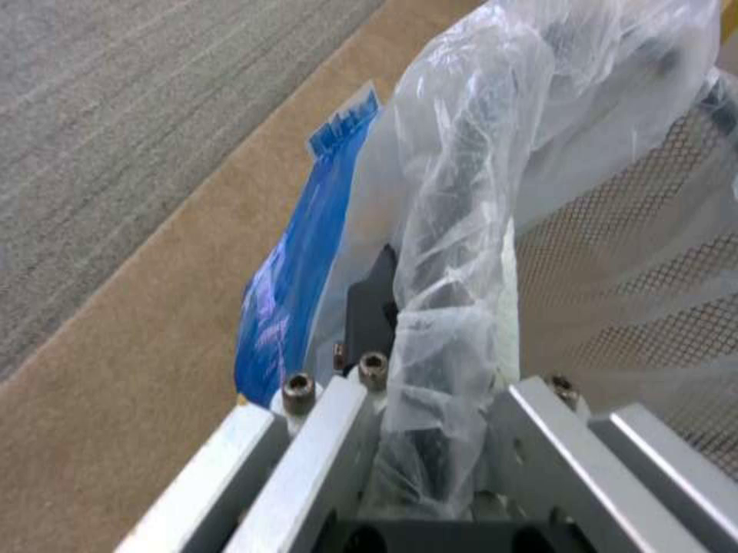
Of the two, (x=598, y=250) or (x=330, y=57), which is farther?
(x=330, y=57)

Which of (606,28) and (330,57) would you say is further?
(330,57)

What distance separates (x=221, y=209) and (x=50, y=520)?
1.085 feet

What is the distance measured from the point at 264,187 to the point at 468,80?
0.526m

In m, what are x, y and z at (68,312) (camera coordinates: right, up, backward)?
(-0.360, -0.030, -0.438)

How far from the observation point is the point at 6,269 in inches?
17.40

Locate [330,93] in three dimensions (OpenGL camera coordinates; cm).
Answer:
(-8.0, 27.1, -72.7)

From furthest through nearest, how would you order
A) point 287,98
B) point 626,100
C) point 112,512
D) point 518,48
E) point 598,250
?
1. point 287,98
2. point 112,512
3. point 598,250
4. point 626,100
5. point 518,48

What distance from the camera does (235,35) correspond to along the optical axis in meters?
0.734

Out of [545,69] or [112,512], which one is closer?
[545,69]

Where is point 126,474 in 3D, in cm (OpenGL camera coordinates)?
(-25.2, -15.2, -38.0)

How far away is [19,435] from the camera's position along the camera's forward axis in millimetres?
372

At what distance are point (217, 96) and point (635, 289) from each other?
66.0cm

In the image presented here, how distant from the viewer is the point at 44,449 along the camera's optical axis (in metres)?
0.372

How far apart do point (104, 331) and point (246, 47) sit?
491 mm

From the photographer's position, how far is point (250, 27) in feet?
2.488

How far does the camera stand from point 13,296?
1.414 feet

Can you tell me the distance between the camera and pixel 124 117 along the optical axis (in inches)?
22.88

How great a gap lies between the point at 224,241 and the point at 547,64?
19.46 inches

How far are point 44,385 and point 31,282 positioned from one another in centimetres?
11.1

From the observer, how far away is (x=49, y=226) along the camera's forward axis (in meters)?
0.477

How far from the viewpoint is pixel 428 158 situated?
11.1 centimetres

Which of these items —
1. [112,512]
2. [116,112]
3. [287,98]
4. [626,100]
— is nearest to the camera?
[626,100]
